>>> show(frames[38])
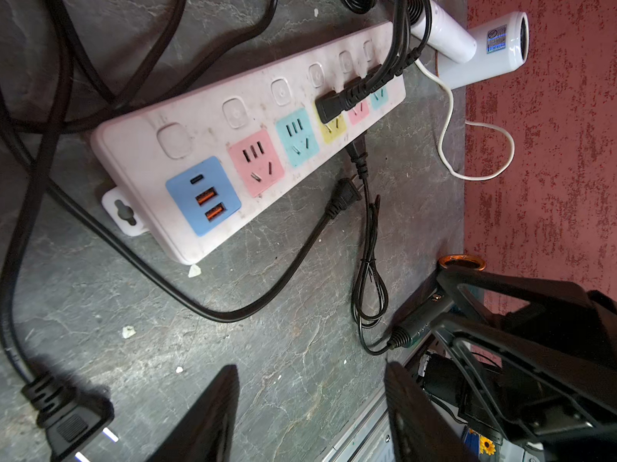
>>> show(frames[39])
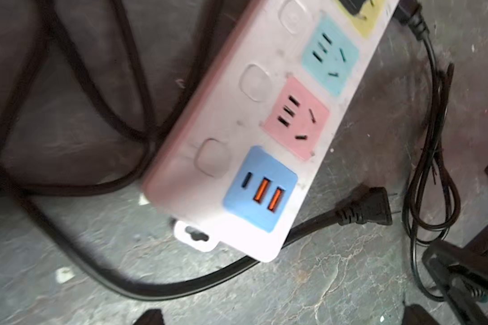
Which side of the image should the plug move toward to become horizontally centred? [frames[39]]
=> left
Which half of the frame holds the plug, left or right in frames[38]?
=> left
